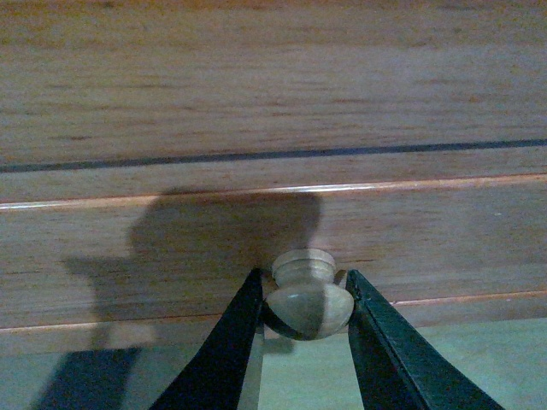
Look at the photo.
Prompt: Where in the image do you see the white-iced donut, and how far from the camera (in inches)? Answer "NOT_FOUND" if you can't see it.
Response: NOT_FOUND

Prompt: What depth does the camera see the spot at (283, 177) at? Use a full sentence.
Response: From the lens, the spot at (283, 177) is about 2.9 inches away.

Prompt: Estimate the distance that separates the spot at (453, 226) and the spot at (410, 301). Use a full sentence.
Response: The actual distance between the spot at (453, 226) and the spot at (410, 301) is close to 1.8 inches.

